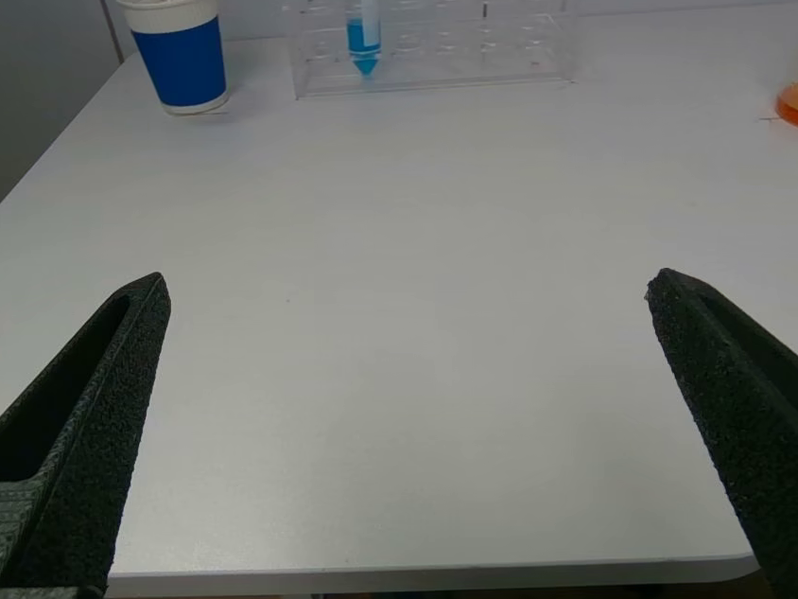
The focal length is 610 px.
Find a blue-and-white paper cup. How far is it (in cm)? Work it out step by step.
Location: (174, 25)
Edge pixels: (140, 51), (220, 42)
Span in the image = √((220 - 140)² + (51 - 42)²) = 81 px
Real span ≈ 6.3 cm
Depth = focal length × real span / span in the image = 610 × 6.3 / 81 = 47.4 cm
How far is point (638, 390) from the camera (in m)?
0.26
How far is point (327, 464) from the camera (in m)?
0.25
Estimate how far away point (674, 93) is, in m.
0.48
